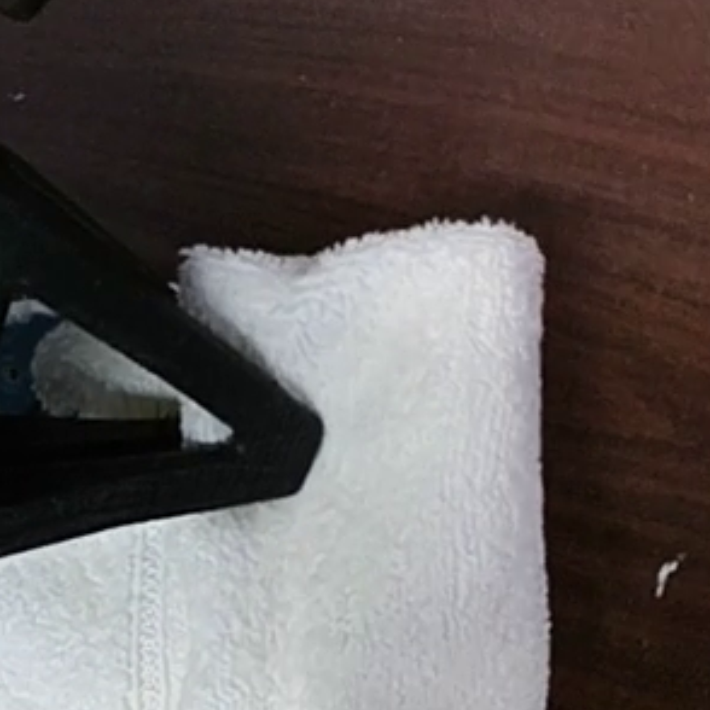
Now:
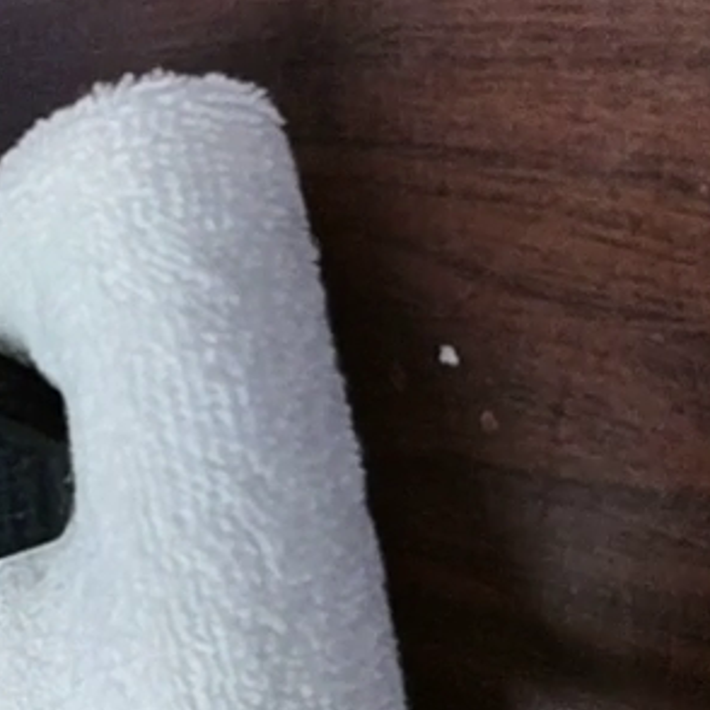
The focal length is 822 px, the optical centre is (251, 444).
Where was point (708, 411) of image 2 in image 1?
[652, 398]
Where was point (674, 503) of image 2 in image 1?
[632, 443]
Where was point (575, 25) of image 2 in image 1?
[604, 196]
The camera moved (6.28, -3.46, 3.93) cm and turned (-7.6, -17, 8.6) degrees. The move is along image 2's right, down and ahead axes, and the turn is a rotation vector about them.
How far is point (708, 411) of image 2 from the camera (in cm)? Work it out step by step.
Match in image 1: (652, 398)
Lens distortion: too large to triangulate
Depth by eye: about 6.6 cm
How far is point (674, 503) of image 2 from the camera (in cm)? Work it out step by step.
Match in image 1: (632, 443)
Lens distortion: too large to triangulate
Depth by eye: about 6.8 cm
